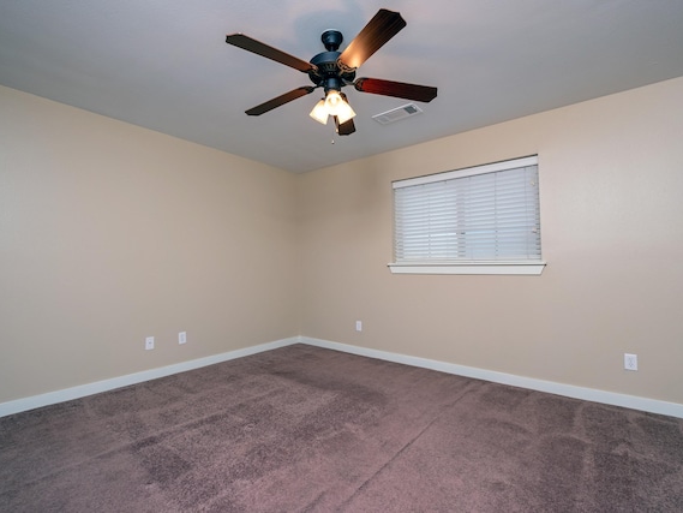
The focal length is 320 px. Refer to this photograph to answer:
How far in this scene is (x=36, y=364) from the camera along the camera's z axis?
99.9 inches

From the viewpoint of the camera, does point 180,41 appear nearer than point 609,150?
Yes

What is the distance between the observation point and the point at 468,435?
2.06 m

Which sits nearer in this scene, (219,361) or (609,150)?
(609,150)

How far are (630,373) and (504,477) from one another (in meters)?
1.60

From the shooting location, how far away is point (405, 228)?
149 inches

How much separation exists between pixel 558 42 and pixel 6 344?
431 centimetres

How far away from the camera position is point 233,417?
2347mm

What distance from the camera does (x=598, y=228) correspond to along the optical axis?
103 inches

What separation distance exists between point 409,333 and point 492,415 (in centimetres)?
135

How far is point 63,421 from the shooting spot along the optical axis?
229 centimetres

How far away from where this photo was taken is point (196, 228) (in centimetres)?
360

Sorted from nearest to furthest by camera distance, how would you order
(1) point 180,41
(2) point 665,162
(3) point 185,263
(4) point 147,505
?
(4) point 147,505
(1) point 180,41
(2) point 665,162
(3) point 185,263

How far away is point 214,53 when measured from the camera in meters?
2.06

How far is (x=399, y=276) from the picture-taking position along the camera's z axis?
147 inches

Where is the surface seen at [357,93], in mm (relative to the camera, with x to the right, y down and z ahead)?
(120, -1267, 2513)

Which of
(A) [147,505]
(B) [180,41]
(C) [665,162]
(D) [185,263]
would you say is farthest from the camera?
(D) [185,263]

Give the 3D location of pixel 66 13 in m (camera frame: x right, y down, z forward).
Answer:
(-1.48, -1.30, 1.74)

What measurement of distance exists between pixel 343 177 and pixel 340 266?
117cm

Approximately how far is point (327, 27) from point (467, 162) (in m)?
2.01

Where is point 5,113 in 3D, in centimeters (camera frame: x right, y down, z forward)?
(-254, -108, 244)

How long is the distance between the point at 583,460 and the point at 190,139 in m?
4.16

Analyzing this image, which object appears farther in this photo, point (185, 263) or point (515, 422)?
point (185, 263)
